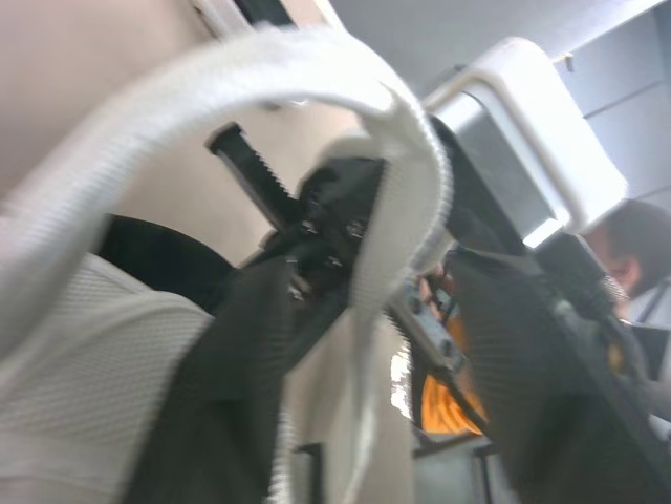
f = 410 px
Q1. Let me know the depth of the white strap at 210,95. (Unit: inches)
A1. Around 2.9 inches.

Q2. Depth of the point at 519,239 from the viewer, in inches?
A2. Around 3.7 inches.

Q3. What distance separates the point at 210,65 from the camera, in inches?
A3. Around 2.9 inches.

